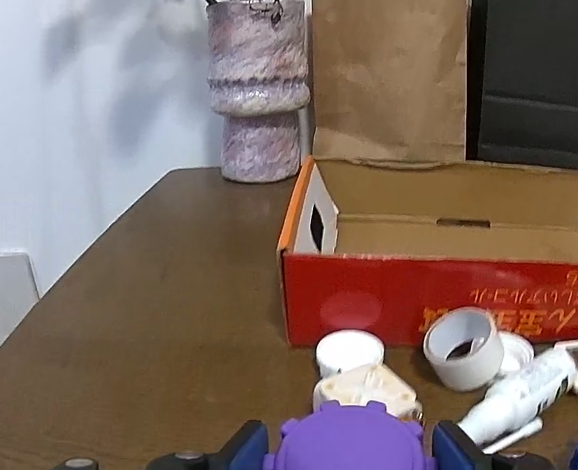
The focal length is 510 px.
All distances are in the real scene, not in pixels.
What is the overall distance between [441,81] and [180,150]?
0.40 metres

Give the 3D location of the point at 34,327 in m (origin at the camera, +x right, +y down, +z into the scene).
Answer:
(-0.208, 0.067, 0.369)

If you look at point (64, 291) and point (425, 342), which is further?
point (64, 291)

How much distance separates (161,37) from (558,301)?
65.4 cm

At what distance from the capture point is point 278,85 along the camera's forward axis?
1.984 feet

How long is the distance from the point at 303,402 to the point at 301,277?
0.243 feet

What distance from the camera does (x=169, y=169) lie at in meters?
0.79

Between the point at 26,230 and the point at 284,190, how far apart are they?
1.828 feet

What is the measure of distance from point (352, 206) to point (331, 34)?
0.27 m

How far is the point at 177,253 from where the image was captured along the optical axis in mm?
479

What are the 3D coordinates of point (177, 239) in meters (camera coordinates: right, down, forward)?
(-0.114, 0.002, 0.510)

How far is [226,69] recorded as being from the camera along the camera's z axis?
597 mm

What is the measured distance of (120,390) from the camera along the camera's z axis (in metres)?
0.30

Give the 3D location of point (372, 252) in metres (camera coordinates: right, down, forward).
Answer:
(0.075, 0.016, 0.454)

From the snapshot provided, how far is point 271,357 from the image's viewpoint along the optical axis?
0.32 m

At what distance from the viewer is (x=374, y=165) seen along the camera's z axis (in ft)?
1.63

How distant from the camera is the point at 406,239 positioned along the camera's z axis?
478 millimetres

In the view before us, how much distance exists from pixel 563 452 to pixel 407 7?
0.56m

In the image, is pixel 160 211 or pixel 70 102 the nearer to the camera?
pixel 160 211

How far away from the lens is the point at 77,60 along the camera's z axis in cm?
73.6

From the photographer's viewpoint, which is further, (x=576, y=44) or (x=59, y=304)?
(x=576, y=44)

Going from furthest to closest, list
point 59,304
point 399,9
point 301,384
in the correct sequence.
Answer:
1. point 399,9
2. point 59,304
3. point 301,384

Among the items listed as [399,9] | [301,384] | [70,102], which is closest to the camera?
[301,384]
